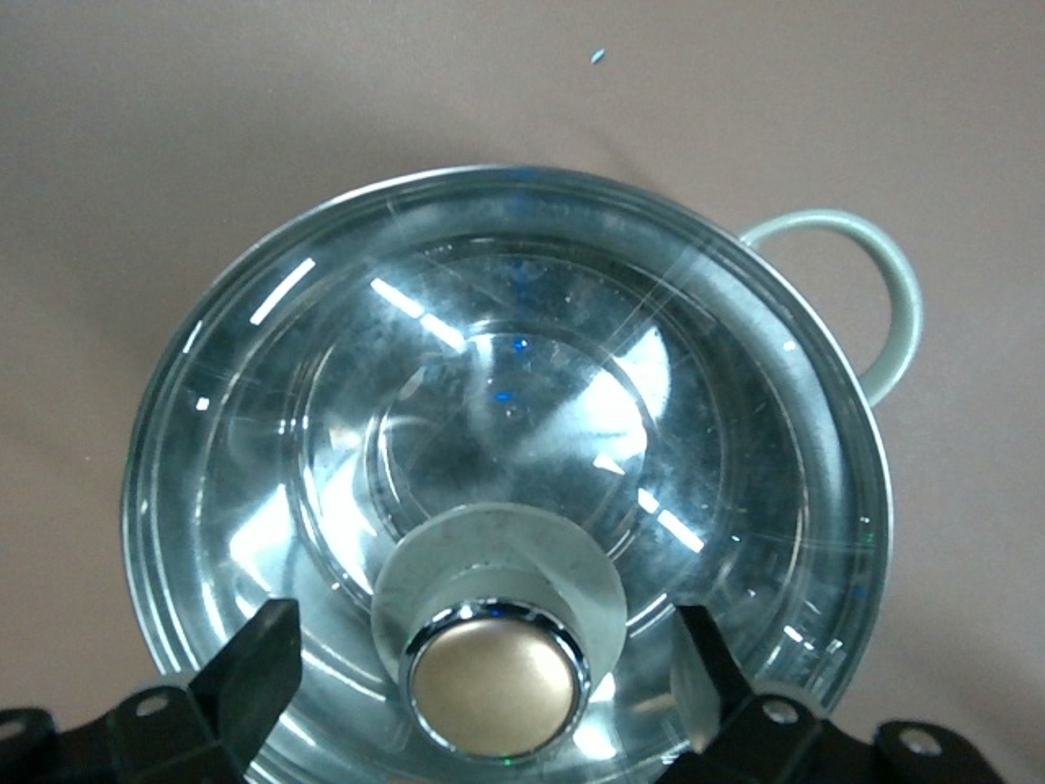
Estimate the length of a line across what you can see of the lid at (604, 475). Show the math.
True span ~ 22.4 cm
Edge pixels: (128, 475), (885, 475)
Apparent span = 885 - 128 = 757 px
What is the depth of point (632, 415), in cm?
28.7
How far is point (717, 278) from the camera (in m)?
0.183
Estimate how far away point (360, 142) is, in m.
0.295
